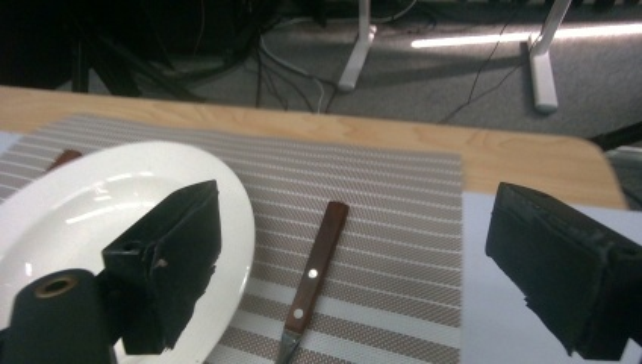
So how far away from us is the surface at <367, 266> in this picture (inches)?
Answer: 9.0 inches
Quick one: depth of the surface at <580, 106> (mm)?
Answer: 1204 millimetres
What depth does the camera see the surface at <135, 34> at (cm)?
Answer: 129.4 centimetres
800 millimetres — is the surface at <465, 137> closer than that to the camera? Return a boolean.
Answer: True
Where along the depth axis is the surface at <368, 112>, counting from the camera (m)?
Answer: 1.287 metres
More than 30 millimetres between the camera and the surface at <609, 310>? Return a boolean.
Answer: True
